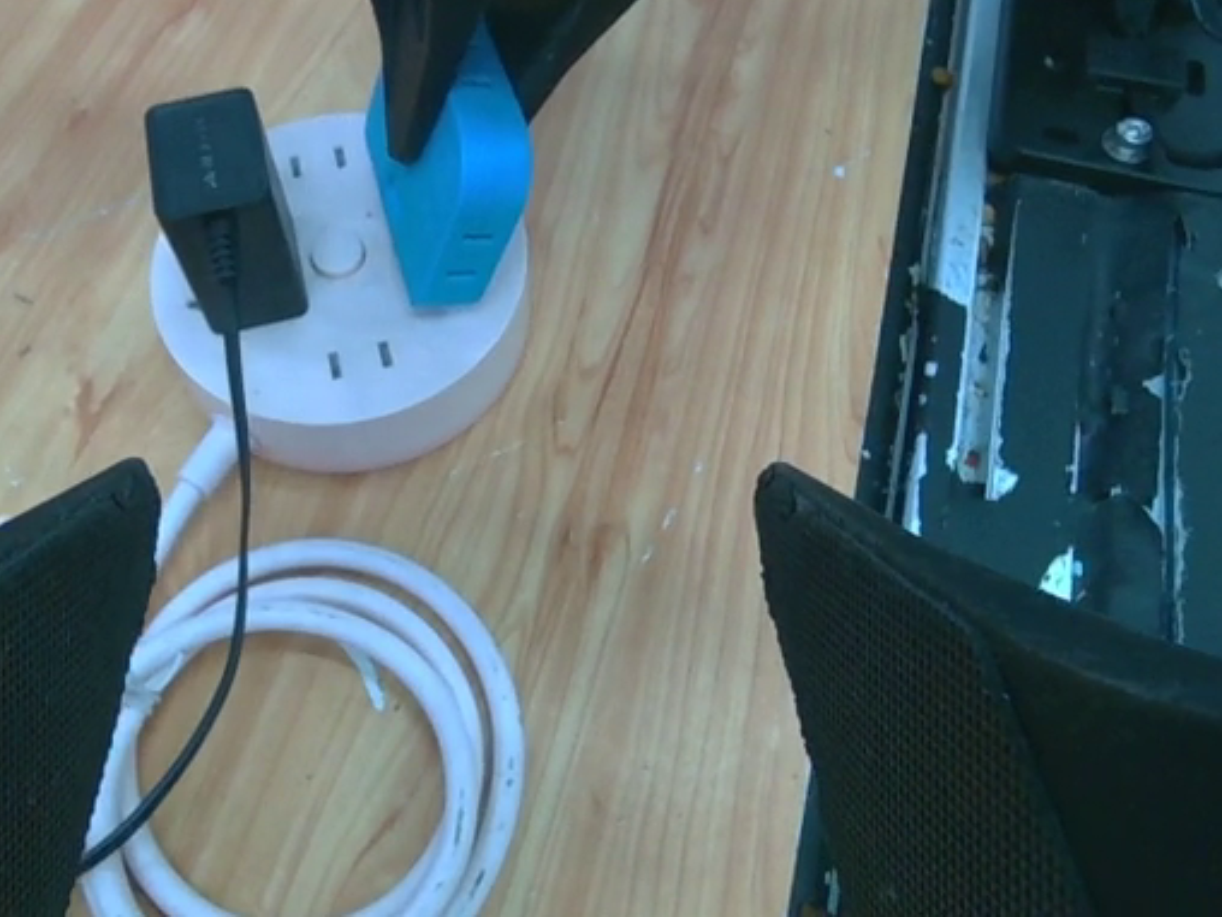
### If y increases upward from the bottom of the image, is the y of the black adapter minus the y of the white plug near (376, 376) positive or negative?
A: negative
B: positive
B

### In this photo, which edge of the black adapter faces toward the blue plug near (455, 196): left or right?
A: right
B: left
A

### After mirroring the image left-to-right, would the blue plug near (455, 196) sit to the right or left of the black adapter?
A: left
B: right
A

